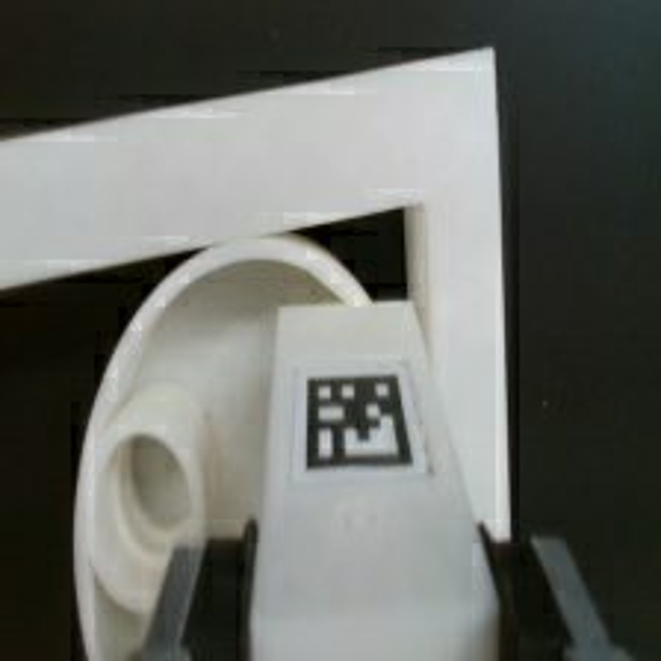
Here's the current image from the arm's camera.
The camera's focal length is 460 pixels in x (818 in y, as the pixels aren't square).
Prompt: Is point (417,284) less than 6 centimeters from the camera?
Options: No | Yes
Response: No

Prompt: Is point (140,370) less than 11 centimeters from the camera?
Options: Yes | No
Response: No

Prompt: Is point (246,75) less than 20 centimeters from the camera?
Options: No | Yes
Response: Yes

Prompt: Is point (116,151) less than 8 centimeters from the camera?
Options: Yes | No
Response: No

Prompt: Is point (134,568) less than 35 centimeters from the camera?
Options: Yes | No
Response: Yes

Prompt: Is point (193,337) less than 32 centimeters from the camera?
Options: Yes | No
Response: Yes

